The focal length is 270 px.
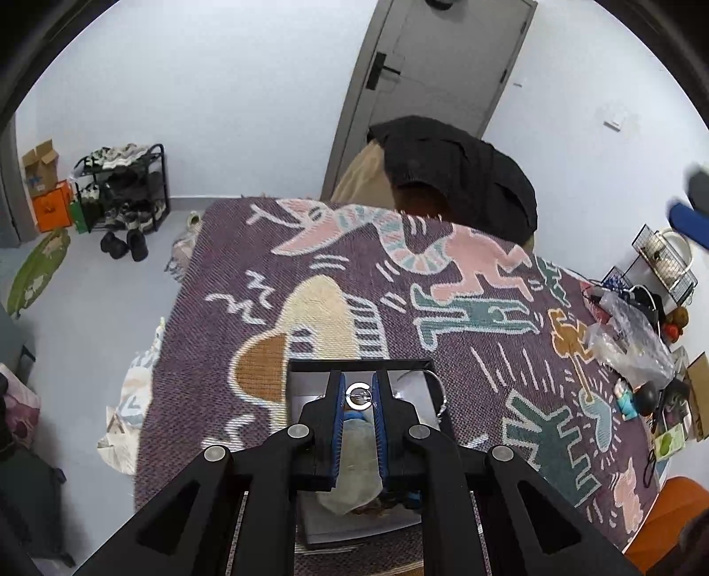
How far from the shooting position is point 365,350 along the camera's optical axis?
25.4 cm

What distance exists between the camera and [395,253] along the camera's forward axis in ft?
1.215

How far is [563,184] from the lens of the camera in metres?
0.863

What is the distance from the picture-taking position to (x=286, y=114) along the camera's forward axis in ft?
3.792

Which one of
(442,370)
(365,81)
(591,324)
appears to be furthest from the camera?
(365,81)

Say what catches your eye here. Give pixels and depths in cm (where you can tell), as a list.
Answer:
- black garment (461,177): 54.8 cm
- small silver ring (358,395)
- purple patterned cloth (275,275): 28.5 cm
- wire basket (665,257)
- black-rimmed jewelry box (420,365): 19.0 cm
- shoe rack (124,186)

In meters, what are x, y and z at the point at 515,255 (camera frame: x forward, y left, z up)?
(0.437, -0.293, 0.097)

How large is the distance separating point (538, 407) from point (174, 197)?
76.98 inches

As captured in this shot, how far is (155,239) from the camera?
4.011ft

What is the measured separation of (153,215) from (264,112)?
85.4 cm

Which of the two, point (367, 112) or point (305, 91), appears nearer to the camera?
point (305, 91)

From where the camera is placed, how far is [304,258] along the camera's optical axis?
314 mm

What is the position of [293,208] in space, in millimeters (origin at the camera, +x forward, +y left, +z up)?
(340, 84, 133)

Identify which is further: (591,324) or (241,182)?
(241,182)

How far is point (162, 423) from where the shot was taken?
144 millimetres

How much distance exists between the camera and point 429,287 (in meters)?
0.342

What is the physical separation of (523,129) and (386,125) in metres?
1.106

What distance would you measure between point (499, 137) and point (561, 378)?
153.4 centimetres
